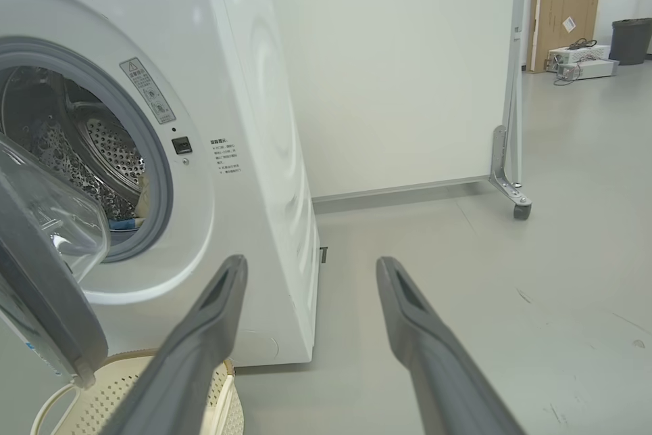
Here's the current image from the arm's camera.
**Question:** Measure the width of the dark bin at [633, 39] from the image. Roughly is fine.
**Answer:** roughly 248mm

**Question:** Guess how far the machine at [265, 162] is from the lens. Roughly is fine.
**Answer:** roughly 443mm

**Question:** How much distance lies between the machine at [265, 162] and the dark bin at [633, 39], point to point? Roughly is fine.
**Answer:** roughly 3005mm

